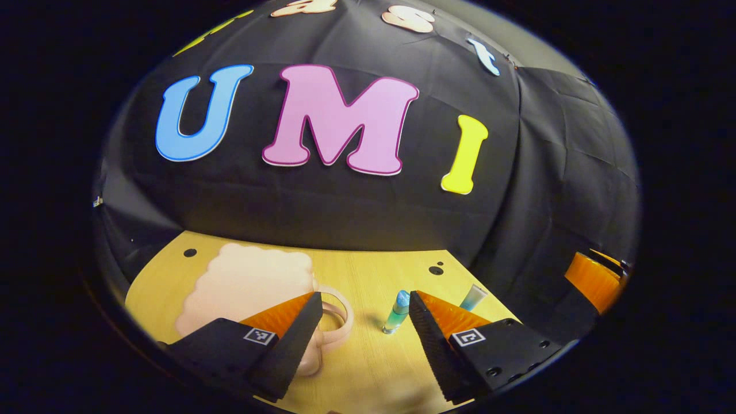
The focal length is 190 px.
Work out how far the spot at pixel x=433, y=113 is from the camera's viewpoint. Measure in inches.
About 16.9 inches.
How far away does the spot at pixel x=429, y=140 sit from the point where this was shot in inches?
About 18.1 inches.
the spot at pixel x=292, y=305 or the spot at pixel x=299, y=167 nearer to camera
The spot at pixel x=292, y=305.
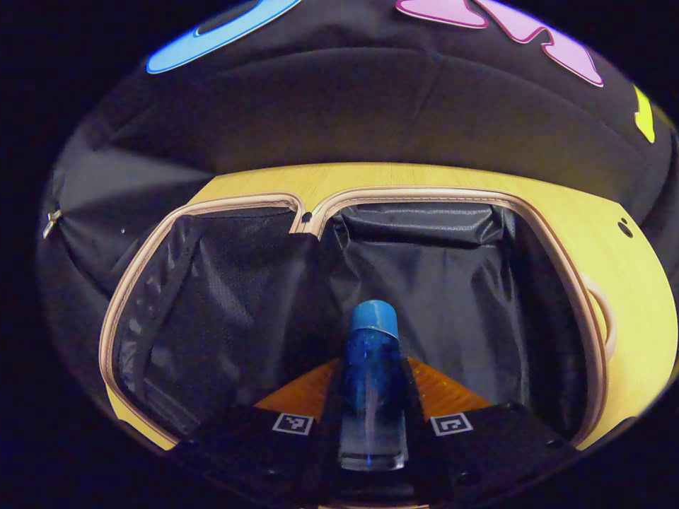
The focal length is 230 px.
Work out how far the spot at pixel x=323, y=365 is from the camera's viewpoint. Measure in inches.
About 4.8 inches.
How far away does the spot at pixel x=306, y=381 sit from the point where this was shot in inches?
About 4.0 inches.
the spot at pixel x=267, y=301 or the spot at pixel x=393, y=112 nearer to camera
The spot at pixel x=267, y=301.
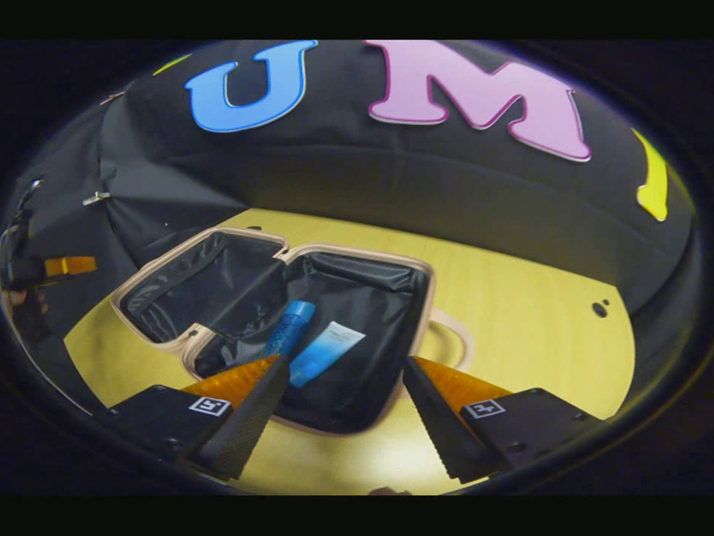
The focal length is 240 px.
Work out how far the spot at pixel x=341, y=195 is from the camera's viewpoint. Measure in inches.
About 19.3 inches.
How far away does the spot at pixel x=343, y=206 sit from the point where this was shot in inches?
About 20.3 inches.
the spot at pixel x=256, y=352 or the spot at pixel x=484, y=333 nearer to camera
The spot at pixel x=256, y=352.
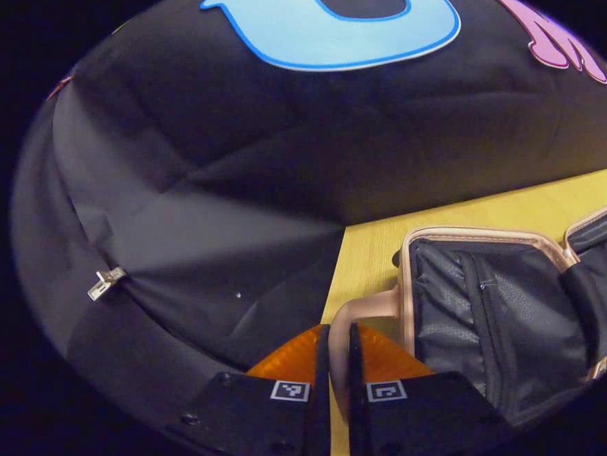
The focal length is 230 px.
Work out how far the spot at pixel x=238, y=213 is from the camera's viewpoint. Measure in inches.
About 16.8 inches.
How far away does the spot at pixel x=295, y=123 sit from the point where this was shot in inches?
About 10.9 inches.
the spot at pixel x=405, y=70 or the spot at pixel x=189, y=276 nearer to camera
The spot at pixel x=405, y=70.
